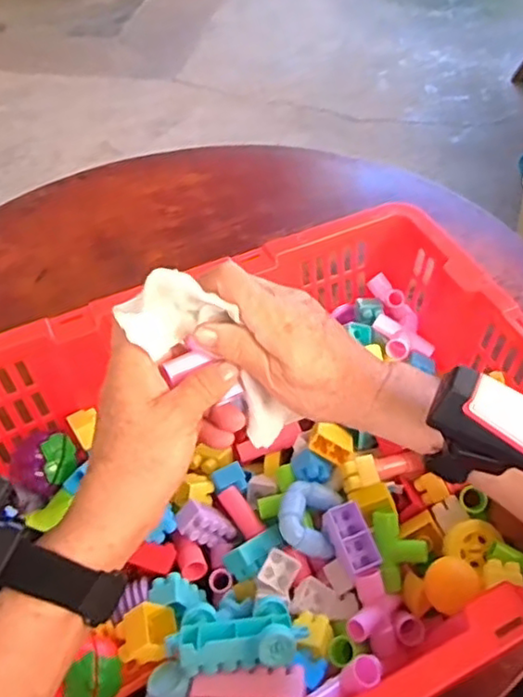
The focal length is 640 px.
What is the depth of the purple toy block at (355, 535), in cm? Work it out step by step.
Edge pixels: (335, 506), (368, 574)
True span ≈ 5.6 cm
Span in pixels = sqrt((368 - 335)^2 + (574 - 506)^2) = 76 px
Distance from the camera = focal length * true span / span in pixels = 640 * 5.6 / 76 = 47.2 cm
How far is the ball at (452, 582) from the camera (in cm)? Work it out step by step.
Edge pixels: (430, 604), (472, 566)
True span ≈ 4.0 cm
Span in pixels = sqrt((472 - 430)^2 + (604 - 566)^2) = 57 px
Distance from the camera = focal length * true span / span in pixels = 640 * 4.0 / 57 = 44.9 cm
